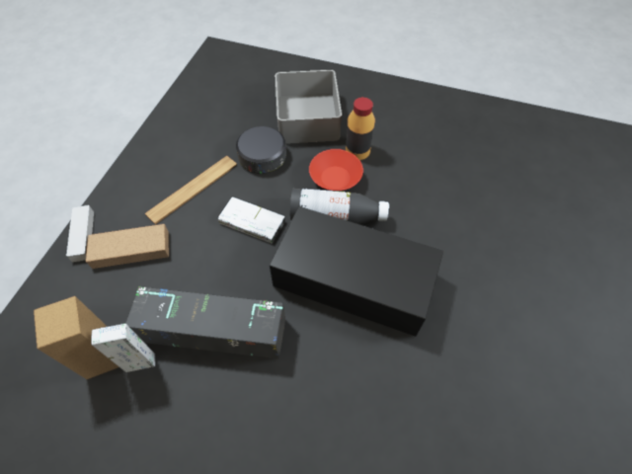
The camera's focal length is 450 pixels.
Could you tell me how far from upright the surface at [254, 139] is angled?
roughly 90°
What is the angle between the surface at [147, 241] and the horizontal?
roughly 0°
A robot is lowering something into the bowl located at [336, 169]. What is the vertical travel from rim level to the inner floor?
roughly 21 mm
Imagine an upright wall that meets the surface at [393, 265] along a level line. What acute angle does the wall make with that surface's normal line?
roughly 0°
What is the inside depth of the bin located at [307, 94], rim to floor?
roughly 54 mm
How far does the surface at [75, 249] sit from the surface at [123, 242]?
roughly 73 mm
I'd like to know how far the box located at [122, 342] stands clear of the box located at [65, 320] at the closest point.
roughly 6 mm
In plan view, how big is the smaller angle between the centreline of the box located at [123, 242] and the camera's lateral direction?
roughly 11°
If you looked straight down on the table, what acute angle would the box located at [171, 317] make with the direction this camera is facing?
roughly 84°
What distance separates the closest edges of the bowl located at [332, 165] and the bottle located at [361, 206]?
roughly 7 mm
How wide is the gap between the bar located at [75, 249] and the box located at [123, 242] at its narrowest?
roughly 5 mm
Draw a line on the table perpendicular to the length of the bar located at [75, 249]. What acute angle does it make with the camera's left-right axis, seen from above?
roughly 11°
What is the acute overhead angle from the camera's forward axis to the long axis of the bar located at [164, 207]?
roughly 43°
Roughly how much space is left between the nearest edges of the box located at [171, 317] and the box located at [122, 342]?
roughly 14 mm
